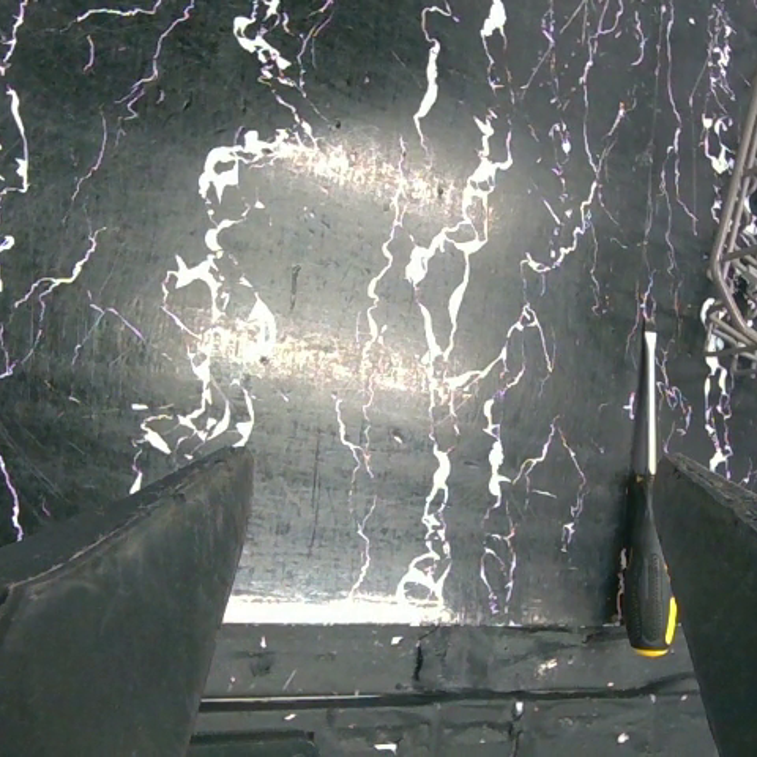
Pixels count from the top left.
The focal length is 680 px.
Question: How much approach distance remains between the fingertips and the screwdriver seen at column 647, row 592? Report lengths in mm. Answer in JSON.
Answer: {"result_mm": 75}

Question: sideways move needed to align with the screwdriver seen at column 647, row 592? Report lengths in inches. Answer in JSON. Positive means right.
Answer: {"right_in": 4.3}

